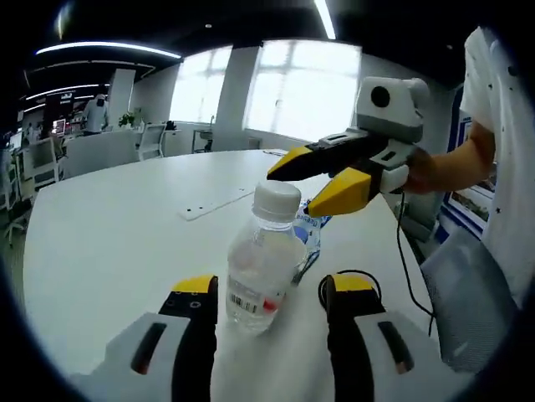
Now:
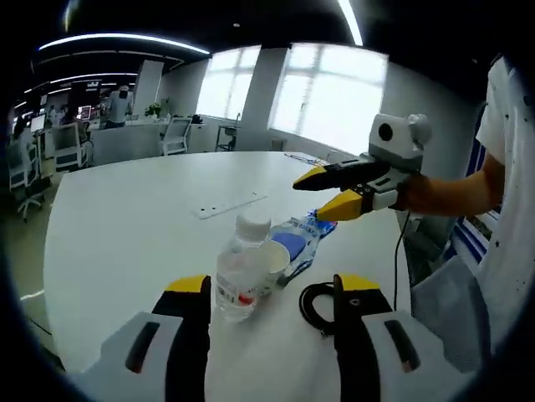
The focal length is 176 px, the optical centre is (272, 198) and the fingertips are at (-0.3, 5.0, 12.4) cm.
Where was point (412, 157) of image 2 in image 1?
[417, 125]
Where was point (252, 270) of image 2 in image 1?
[275, 264]
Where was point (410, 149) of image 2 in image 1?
[412, 116]
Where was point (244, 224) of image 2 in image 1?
[268, 197]
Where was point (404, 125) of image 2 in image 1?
[402, 87]
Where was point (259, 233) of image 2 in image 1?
[289, 209]
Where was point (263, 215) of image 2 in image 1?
[289, 186]
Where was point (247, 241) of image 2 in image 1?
[272, 221]
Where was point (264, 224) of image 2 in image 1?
[294, 195]
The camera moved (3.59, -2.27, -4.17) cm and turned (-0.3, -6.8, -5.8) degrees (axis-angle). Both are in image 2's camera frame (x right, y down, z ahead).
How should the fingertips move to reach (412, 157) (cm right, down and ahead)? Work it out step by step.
Match in image 1: (417, 125)
Lens distortion: too large to triangulate
Estimated depth ≈ 15.8 cm
Right of the camera ≈ 16.9 cm
Down from the camera ≈ -4.9 cm
Offset = (right, down, depth) - fingertips = (16.9, -4.9, 15.8) - (-0.3, 5.0, 12.4) = (17.2, -9.9, 3.4) cm
Between the fingers? no
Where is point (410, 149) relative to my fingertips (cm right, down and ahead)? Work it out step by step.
Match in image 1: (412, 116)
Lens distortion: too large to triangulate
Estimated depth ≈ 15.6 cm
Right of the camera ≈ 16.4 cm
Down from the camera ≈ -5.9 cm
Offset = (right, down, depth) - fingertips = (16.4, -5.9, 15.6) - (-0.3, 5.0, 12.4) = (16.7, -10.9, 3.2) cm
Between the fingers? no
